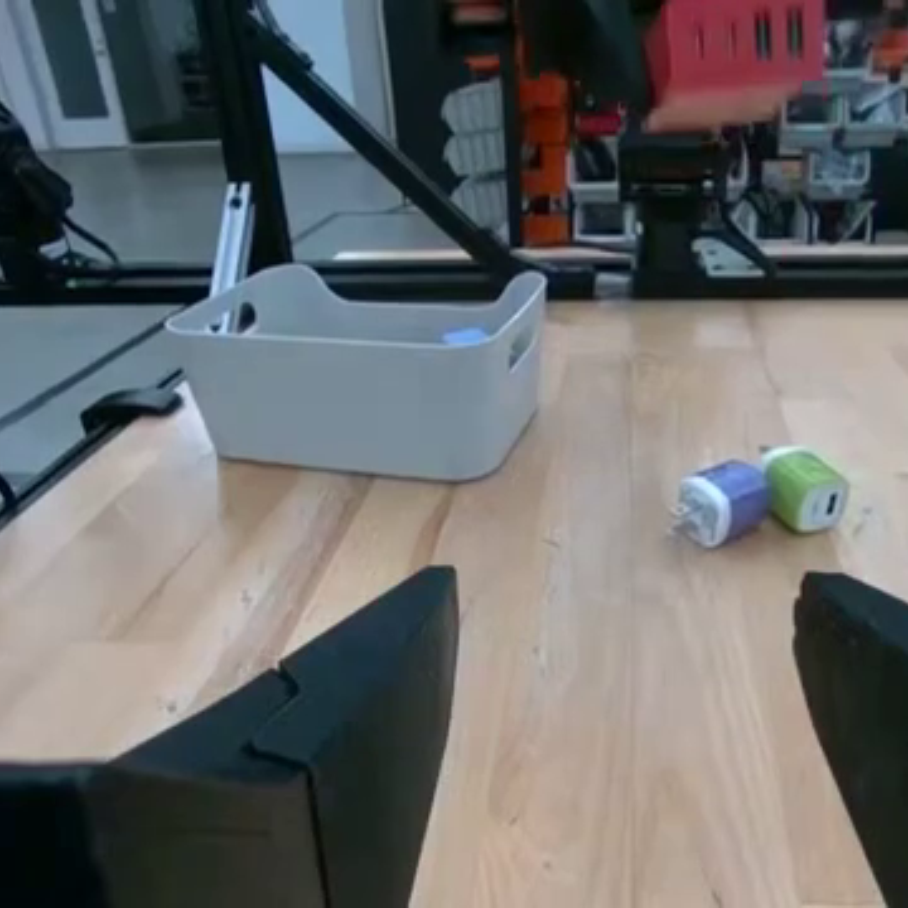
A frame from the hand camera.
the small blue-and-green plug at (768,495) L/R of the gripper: right
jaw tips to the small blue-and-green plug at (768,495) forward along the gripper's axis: 26 centimetres
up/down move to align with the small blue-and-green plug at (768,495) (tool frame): down 10 centimetres
